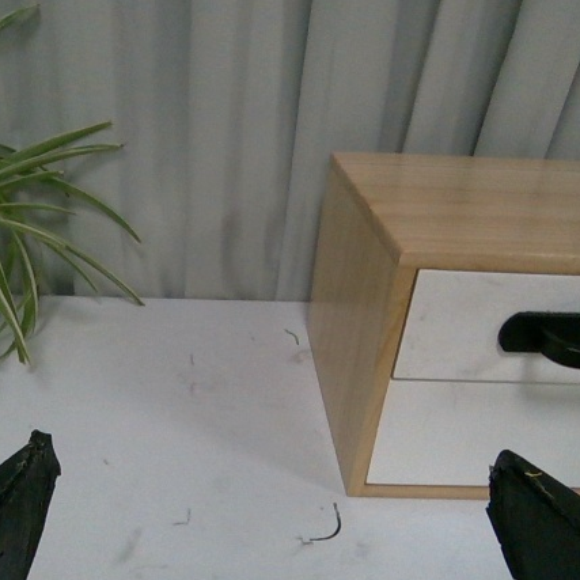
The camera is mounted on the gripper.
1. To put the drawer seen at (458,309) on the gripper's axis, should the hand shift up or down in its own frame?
down
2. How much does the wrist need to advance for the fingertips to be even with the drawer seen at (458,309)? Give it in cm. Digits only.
21.8
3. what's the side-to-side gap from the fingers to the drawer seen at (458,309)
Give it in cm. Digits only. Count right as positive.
14.1
